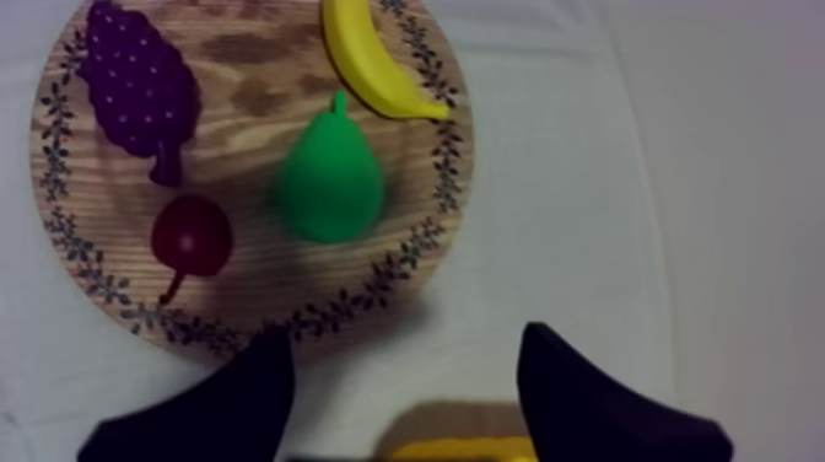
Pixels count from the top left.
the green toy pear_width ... 6 centimeters.
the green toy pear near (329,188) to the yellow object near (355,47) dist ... 10 centimeters.
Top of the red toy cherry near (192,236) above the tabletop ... 4 centimeters.
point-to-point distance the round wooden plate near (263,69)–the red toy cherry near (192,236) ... 13 centimeters.
